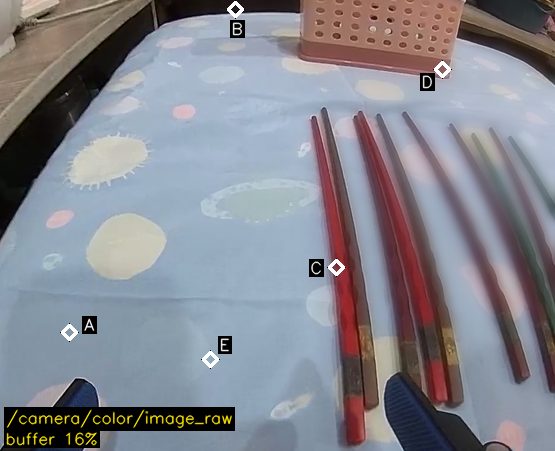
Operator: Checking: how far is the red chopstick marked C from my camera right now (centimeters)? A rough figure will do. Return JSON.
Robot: {"estimate_cm": 19}
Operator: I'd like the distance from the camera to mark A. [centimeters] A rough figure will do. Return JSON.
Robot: {"estimate_cm": 16}
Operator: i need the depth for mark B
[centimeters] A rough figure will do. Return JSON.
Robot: {"estimate_cm": 66}
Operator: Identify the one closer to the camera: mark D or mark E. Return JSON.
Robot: {"estimate": "mark E"}
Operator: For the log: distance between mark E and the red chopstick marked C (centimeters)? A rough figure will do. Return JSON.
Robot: {"estimate_cm": 8}
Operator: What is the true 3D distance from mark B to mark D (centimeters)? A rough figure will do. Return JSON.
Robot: {"estimate_cm": 46}
